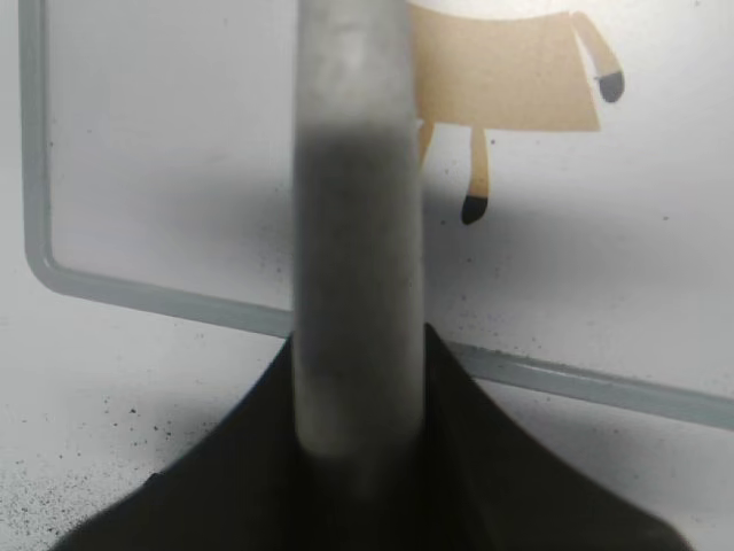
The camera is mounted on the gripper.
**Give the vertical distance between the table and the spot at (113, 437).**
0 mm

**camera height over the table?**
134 mm

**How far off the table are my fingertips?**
28 mm

